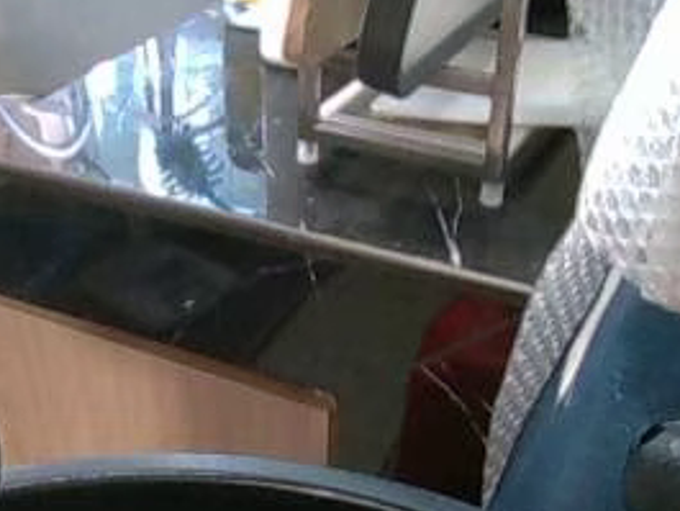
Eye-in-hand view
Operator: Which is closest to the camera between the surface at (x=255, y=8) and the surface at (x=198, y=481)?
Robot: That's the surface at (x=198, y=481).
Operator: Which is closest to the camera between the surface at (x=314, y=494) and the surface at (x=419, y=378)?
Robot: That's the surface at (x=314, y=494).
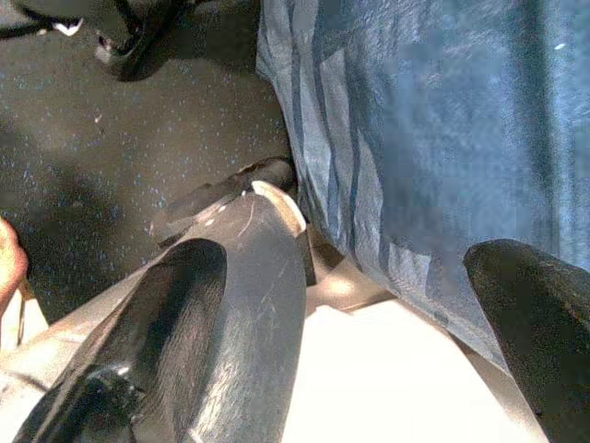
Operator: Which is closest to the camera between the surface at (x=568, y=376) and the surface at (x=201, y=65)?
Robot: That's the surface at (x=568, y=376).
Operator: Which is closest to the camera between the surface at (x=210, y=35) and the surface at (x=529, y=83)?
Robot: That's the surface at (x=529, y=83).
